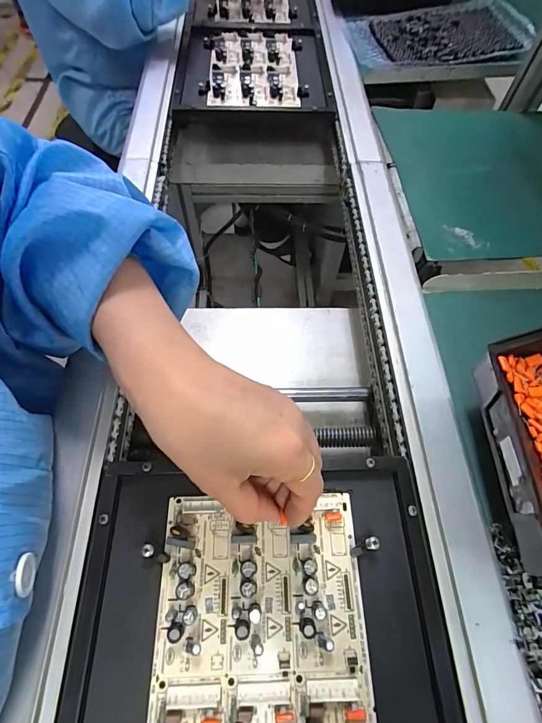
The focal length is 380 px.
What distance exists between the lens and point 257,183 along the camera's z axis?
67.9cm

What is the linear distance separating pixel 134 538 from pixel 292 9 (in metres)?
0.90

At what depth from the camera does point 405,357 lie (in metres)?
0.35

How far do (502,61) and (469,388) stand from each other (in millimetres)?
585

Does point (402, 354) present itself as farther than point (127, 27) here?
No

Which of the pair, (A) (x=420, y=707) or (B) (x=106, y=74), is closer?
(A) (x=420, y=707)

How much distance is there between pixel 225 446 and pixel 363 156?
44.0 cm

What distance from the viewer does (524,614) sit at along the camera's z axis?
0.861 ft

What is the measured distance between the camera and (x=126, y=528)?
0.28 meters

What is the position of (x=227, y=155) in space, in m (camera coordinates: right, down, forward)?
(-0.078, -0.370, 0.670)

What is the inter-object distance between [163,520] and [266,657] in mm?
111

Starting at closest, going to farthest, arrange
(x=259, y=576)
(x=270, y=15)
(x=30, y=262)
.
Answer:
1. (x=30, y=262)
2. (x=259, y=576)
3. (x=270, y=15)

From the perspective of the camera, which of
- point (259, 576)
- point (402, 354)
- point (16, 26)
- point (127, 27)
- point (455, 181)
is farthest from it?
point (16, 26)

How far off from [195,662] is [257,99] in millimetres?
659

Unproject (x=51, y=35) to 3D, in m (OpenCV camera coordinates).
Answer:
(-0.392, -0.582, 0.659)

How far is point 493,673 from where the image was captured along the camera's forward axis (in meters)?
0.24

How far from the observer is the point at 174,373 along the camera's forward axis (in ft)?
0.70

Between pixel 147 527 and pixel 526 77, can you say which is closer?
pixel 147 527

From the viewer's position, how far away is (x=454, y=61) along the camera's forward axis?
1.920ft

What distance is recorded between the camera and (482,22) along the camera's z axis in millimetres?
638

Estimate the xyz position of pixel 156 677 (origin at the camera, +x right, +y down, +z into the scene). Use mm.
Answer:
(-71, 195, 247)

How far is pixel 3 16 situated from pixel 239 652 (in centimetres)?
284.6

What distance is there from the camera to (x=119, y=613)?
0.26 m
